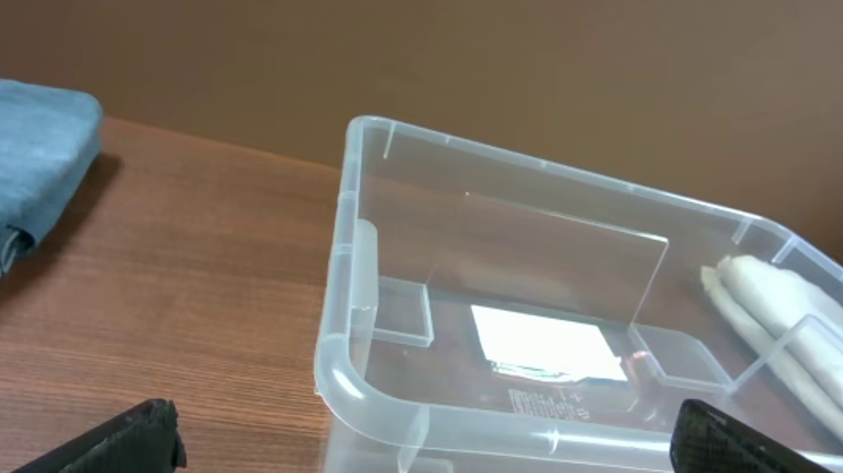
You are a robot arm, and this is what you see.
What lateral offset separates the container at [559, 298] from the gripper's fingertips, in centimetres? Roughly 11.5 centimetres to the right for the container at [559, 298].
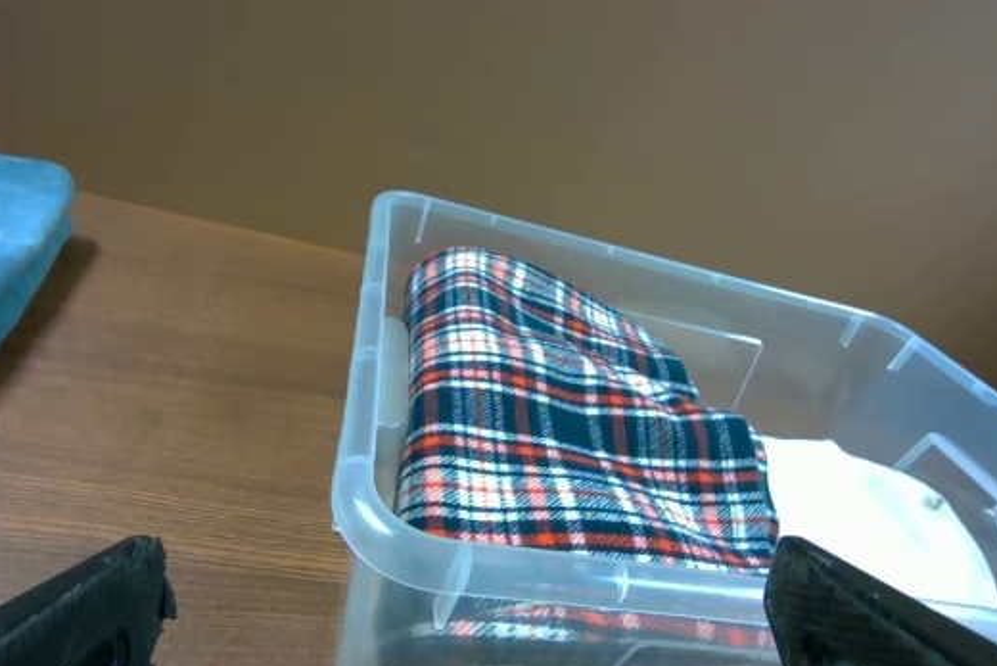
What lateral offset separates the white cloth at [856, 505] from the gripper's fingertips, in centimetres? Roughly 21.6 centimetres to the right for the white cloth at [856, 505].
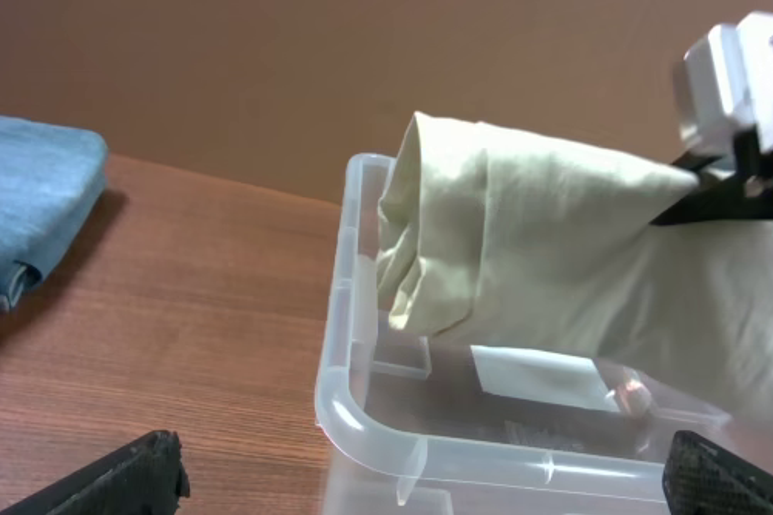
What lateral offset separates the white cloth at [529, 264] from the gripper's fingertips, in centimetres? Roughly 5.4 centimetres to the right for the white cloth at [529, 264].
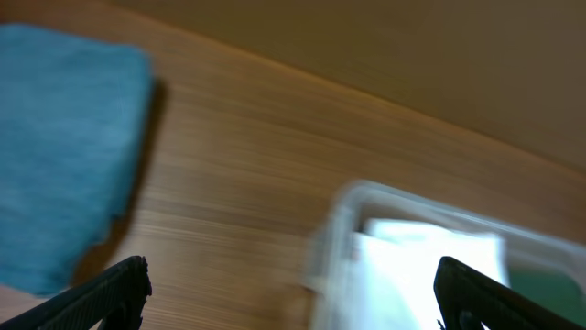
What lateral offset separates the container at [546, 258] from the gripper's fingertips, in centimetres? Roughly 26.0 centimetres to the right for the container at [546, 258].
